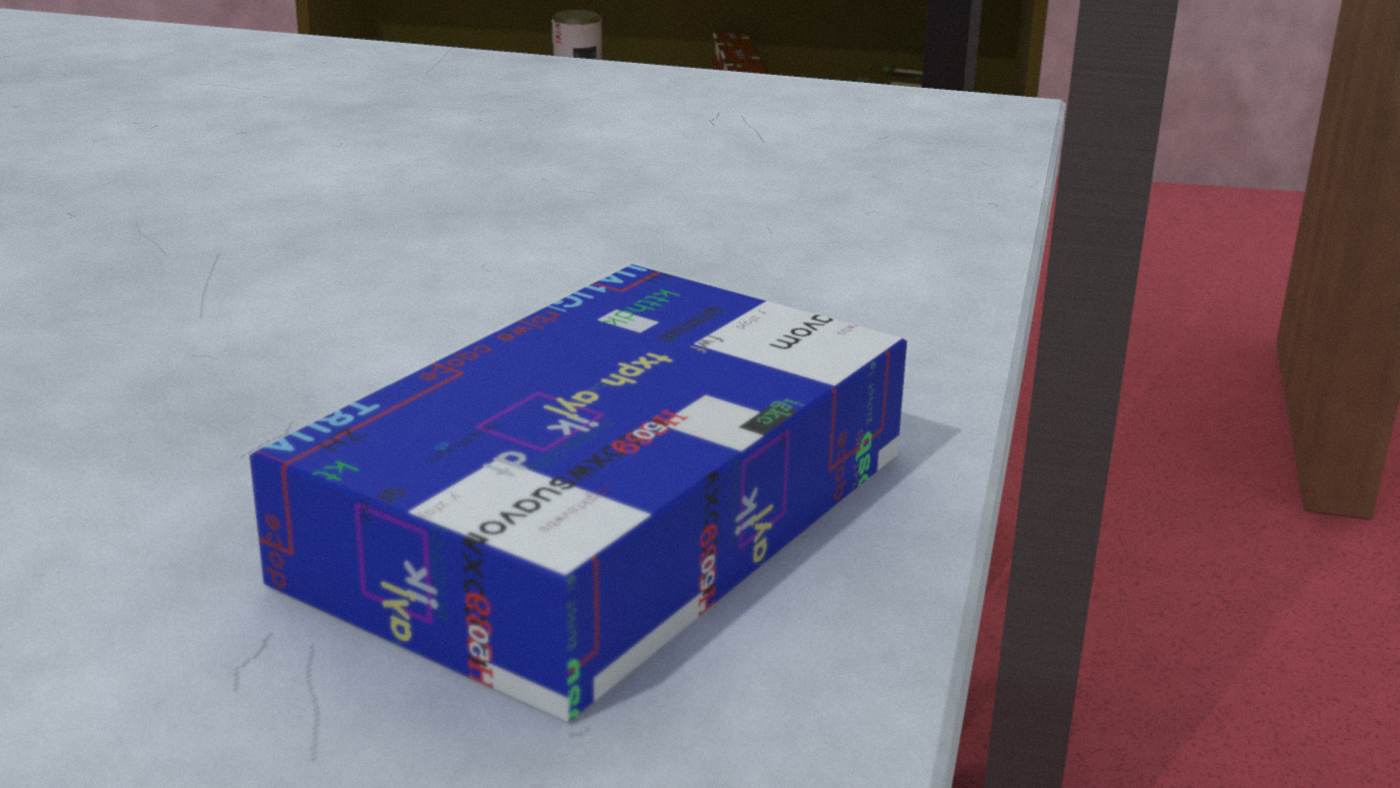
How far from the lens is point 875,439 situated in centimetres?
34.3

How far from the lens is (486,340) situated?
33.7 cm

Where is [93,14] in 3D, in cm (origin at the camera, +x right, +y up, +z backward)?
(-129.3, 80.9, -350.3)

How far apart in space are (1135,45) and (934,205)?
66.1 cm

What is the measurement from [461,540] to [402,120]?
1.095 feet

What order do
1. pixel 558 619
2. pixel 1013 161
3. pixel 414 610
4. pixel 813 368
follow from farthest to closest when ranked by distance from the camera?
pixel 1013 161, pixel 813 368, pixel 414 610, pixel 558 619

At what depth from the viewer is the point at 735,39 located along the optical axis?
72.92 inches

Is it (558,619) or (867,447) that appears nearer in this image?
(558,619)

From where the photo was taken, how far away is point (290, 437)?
297 mm

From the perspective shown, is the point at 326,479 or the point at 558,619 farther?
the point at 326,479

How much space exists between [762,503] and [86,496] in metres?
0.138

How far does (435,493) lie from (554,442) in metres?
0.027

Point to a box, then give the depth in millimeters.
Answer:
(578, 479), 285 millimeters

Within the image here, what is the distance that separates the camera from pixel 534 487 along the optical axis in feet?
0.925

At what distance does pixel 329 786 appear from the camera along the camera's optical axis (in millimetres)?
254

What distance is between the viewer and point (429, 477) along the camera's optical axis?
0.284 m

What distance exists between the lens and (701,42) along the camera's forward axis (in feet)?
6.248

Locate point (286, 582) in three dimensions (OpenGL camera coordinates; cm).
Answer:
(-7.5, -3.4, -29.9)
